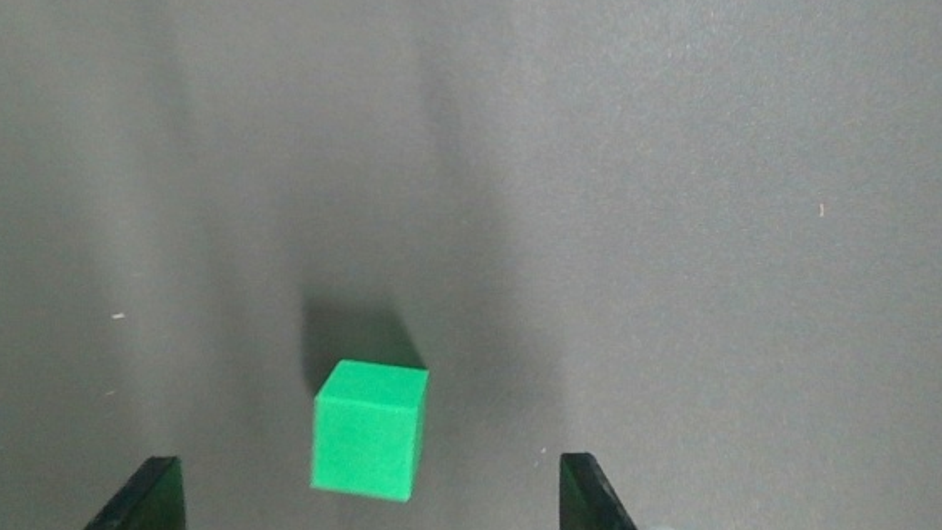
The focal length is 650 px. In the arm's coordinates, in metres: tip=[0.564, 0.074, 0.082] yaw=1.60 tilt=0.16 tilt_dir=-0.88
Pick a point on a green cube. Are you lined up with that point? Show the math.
Green cube: pixel (369, 403)
Where the gripper would land: (405, 404)
Offset right in the image ~ -0.012 m
Offset up in the image ~ 0.001 m
Image right, in the arm's axes = (cos(yaw), sin(yaw)) = (cos(1.60), sin(1.60)) = (-0.029, 1.000)
Image up, in the arm's axes = (-sin(yaw), cos(yaw)) = (-1.000, -0.029)
Move = offset right * image right + offset up * image up = -0.012 * (-0.029, 1.000) + 0.001 * (-1.000, -0.029) = (-0.001, -0.012) m
Target = tip + move = (0.564, 0.074) + (-0.001, -0.012) = (0.563, 0.062) m
Distance to move = sqrt((-0.001)**2 + (-0.012)**2) = 0.012 m
Lined up (within 0.02 m)? 0.012 < 0.02, so yes
